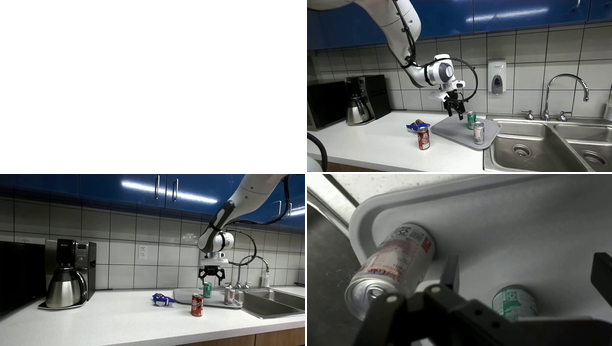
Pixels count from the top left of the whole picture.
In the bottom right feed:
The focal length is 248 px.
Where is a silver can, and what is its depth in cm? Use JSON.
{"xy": [395, 259], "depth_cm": 22.2}
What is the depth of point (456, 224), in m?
0.289
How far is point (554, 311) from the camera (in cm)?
34.3
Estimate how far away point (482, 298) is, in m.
0.338
